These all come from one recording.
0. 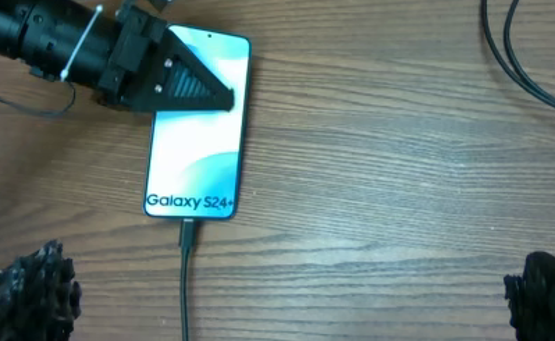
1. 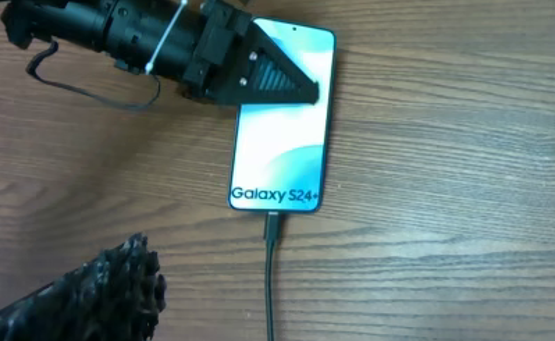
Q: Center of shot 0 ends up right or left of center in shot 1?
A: right
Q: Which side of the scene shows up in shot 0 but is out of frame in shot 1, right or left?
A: right
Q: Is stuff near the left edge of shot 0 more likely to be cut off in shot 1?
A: no
